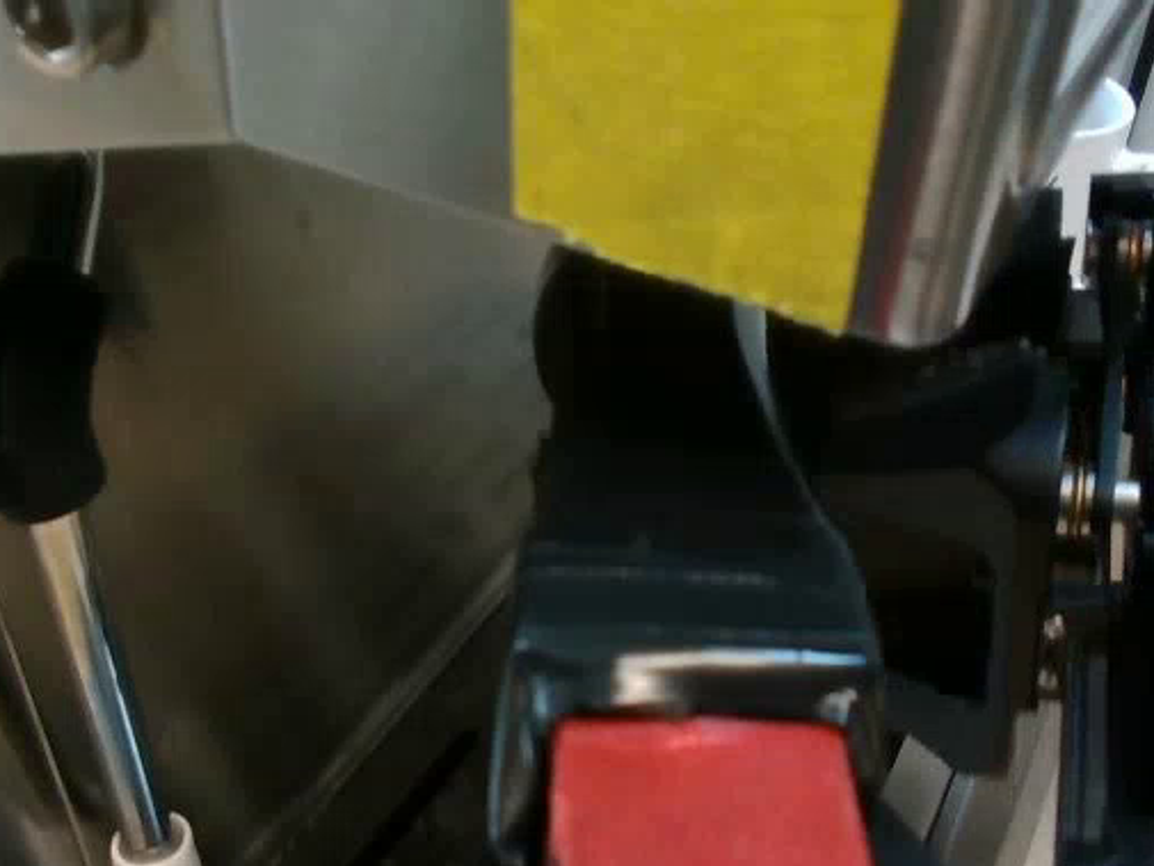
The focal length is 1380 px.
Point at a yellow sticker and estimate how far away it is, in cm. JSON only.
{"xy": [698, 135], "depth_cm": 7.5}
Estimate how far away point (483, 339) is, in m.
0.285
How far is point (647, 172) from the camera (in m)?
0.077
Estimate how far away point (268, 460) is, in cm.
22.9
